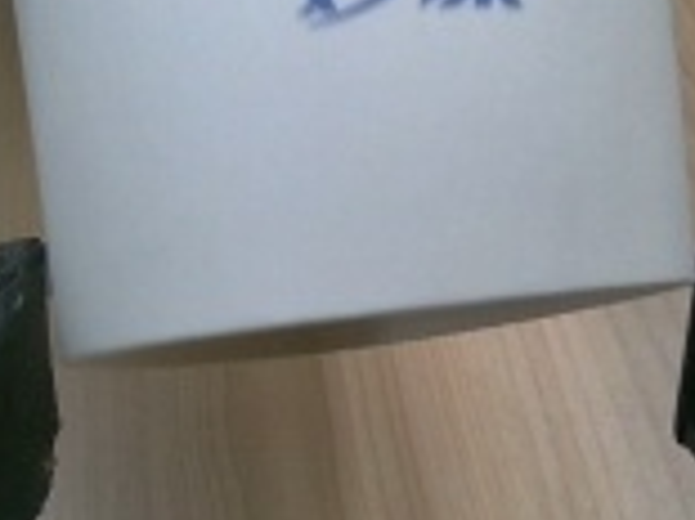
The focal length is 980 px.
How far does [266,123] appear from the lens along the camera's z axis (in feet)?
0.237

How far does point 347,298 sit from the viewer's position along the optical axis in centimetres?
7.2

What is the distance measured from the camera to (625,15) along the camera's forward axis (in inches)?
3.10

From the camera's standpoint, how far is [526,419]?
207 millimetres

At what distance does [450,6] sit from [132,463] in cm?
16.2

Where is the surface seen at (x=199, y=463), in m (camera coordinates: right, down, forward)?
(-0.032, 0.044, 0.210)

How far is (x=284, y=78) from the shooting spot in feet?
0.237

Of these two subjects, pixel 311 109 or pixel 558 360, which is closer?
pixel 311 109

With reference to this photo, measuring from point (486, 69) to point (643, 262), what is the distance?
0.020 meters

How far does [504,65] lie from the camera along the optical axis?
7.4 centimetres

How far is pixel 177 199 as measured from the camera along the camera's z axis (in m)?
0.090

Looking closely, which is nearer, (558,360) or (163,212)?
(163,212)

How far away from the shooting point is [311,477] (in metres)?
0.205

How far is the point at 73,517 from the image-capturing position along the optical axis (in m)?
0.206

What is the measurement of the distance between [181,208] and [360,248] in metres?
0.023

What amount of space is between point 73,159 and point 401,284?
1.59 inches

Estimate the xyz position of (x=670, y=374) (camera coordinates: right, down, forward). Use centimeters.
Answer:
(6.7, 2.4, 20.9)

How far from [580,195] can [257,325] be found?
0.088 feet

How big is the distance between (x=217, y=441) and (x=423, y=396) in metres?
0.046

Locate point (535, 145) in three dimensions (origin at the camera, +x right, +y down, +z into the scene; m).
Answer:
(0.014, -0.009, 0.075)

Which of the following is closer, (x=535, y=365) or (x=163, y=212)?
(x=163, y=212)
